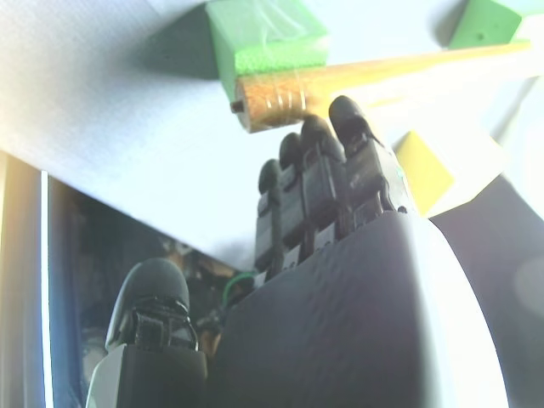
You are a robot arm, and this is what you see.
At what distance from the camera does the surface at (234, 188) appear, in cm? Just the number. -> 35.9
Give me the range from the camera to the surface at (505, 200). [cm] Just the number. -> 58.5
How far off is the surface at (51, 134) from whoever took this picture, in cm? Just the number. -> 21.3
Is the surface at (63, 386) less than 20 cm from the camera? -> No.
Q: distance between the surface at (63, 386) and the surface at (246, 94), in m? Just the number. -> 0.498
